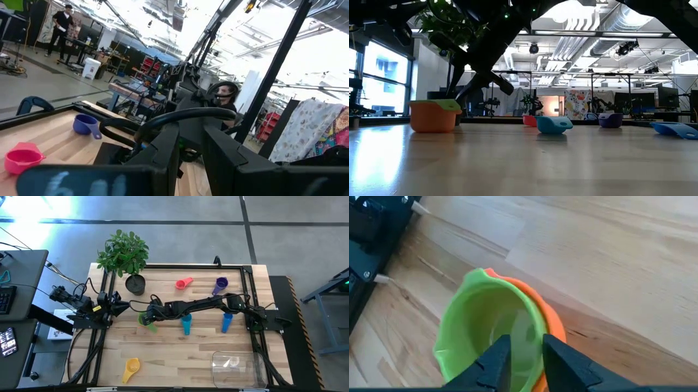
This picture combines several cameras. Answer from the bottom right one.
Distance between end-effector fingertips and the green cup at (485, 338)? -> About 6.5 centimetres
